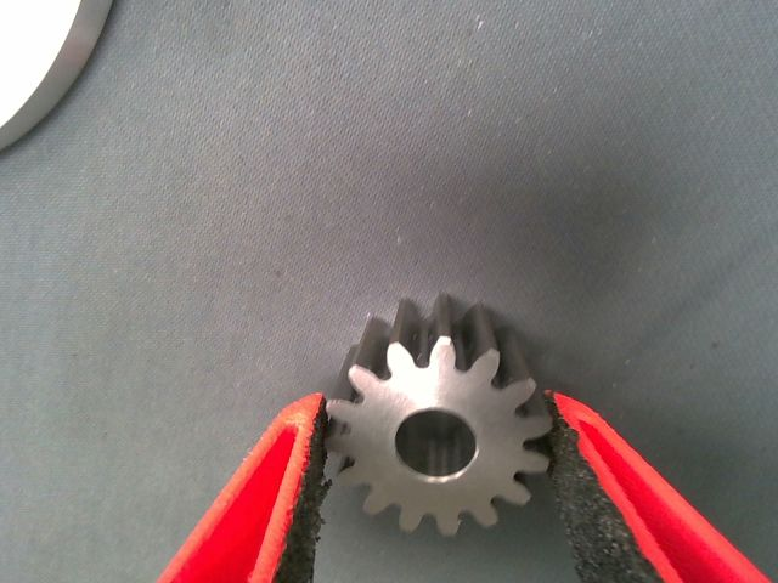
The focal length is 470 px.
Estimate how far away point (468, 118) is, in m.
0.093
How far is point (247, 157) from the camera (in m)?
0.100
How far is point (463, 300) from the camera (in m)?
0.104
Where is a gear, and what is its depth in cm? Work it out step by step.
Location: (430, 437)
Opposite edges: (392, 326), (475, 520)
Size in the image = √((475 - 392)² + (520 - 326)²) = 211 px
Actual size ≈ 4.0 cm
Depth = focal length × actual size / size in the image = 470 × 4.0 / 211 = 8.9 cm
